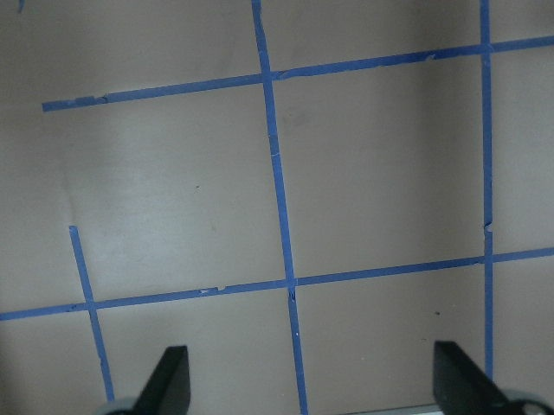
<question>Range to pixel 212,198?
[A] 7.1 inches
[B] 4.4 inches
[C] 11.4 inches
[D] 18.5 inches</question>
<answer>[D]</answer>
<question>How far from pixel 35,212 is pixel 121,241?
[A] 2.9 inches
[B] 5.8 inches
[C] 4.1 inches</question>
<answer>[C]</answer>
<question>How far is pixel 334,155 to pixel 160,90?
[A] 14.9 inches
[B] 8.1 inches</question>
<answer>[B]</answer>
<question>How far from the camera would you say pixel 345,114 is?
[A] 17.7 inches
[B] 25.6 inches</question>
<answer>[A]</answer>
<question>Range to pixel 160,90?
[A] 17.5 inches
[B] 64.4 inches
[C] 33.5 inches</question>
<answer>[A]</answer>
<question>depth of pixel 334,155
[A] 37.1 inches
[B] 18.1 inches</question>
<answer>[B]</answer>
